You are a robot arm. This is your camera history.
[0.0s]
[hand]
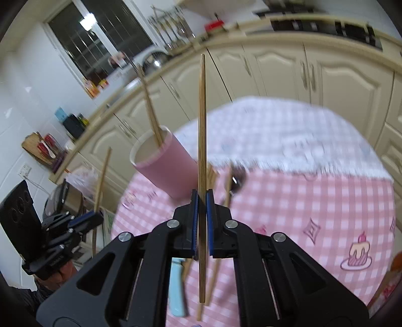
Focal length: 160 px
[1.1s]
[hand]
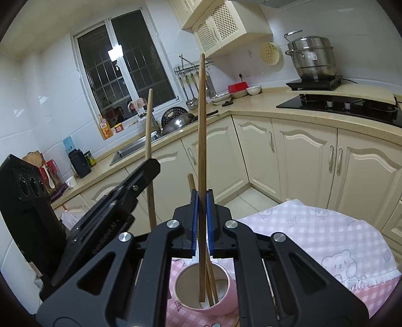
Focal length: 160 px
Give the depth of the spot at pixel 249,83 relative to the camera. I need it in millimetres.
I'd say 1509 mm.
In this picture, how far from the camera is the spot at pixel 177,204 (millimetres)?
Depth: 1156 mm.
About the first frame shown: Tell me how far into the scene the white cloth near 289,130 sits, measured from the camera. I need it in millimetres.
The depth is 255 mm.
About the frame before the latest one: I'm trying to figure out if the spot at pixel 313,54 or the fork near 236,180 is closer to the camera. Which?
Pretty sure it's the fork near 236,180.
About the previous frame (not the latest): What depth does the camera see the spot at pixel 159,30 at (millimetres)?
1170 mm or so.
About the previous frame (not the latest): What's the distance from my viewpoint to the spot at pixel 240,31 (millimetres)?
874 mm or so.
